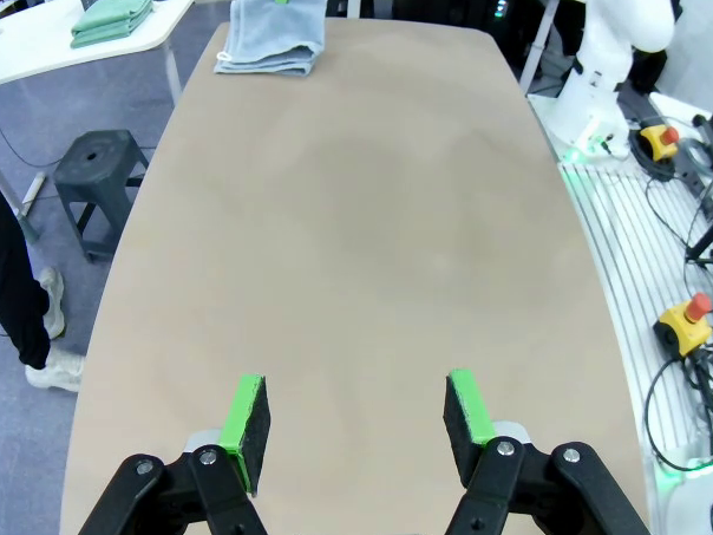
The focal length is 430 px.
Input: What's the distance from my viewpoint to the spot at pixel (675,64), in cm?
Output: Around 197.9 cm.
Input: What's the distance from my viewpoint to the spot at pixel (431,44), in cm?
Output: Around 77.3 cm.
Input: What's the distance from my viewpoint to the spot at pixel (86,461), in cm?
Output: Around 33.0 cm.
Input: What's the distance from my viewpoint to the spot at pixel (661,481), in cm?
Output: Around 45.8 cm.
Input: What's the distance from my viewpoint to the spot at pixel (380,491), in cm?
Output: Around 34.2 cm.
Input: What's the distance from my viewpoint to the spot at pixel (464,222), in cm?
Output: Around 51.6 cm.
